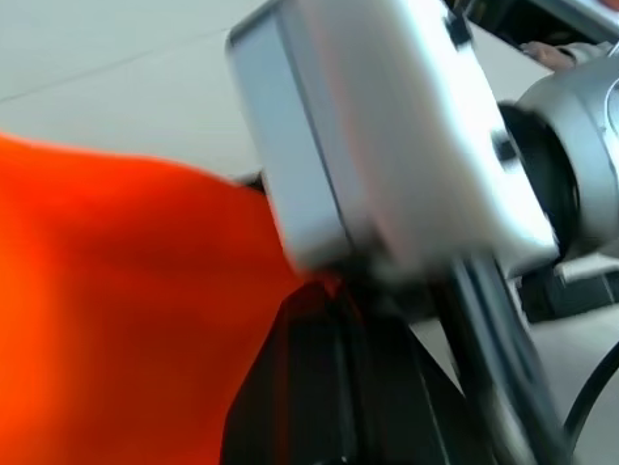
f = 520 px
Please report the distance between the lens and point (326, 64). Maybe 7.4 centimeters.
For this image, determine the depth of point (449, 41). I'd estimate 7.0 centimeters.
How far back from the lens is the orange fabric located at (33, 338)? The orange fabric located at (33, 338) sits about 13.8 centimeters away.
